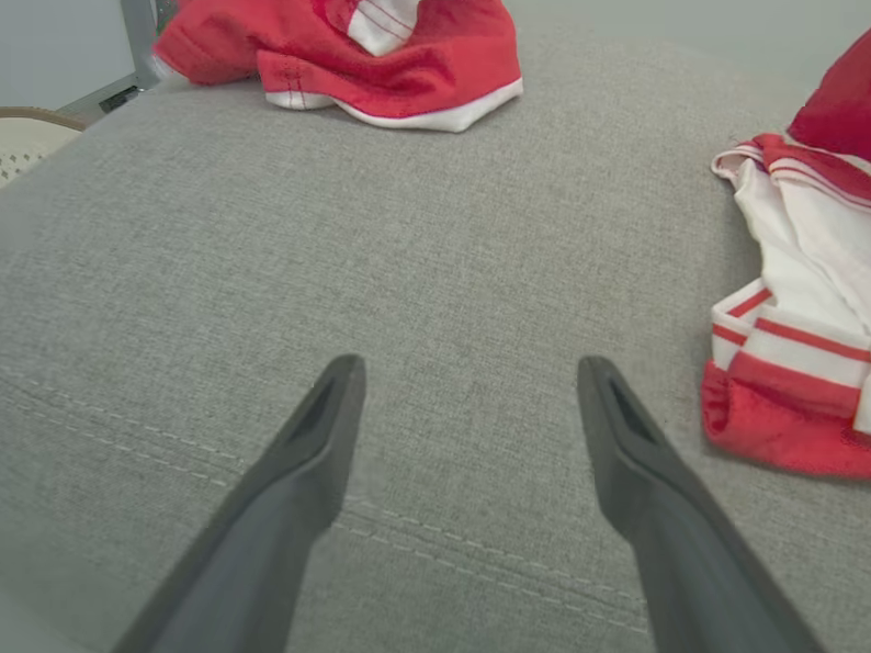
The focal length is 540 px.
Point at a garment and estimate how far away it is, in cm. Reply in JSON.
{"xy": [383, 41], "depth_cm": 23.3}
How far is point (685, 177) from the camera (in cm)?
25.9
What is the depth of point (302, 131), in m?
0.237
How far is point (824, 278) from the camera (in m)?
0.189
